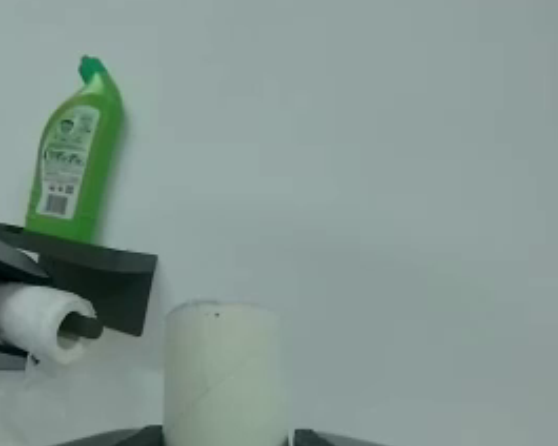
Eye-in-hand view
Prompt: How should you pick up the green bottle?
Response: Grip it around the body with gentle, even pressure and keep it upright as you lift it.

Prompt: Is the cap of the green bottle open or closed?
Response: Closed

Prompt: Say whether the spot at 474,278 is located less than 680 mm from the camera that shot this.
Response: yes

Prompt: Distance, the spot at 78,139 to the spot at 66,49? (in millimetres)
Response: 206

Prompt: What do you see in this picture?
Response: A green bottle stands on a dark holder with a white paper roll beneath it against a pale wall, while a whitish cylinder is in the foreground between your gripper's dark fingers.

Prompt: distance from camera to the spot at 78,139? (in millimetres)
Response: 317

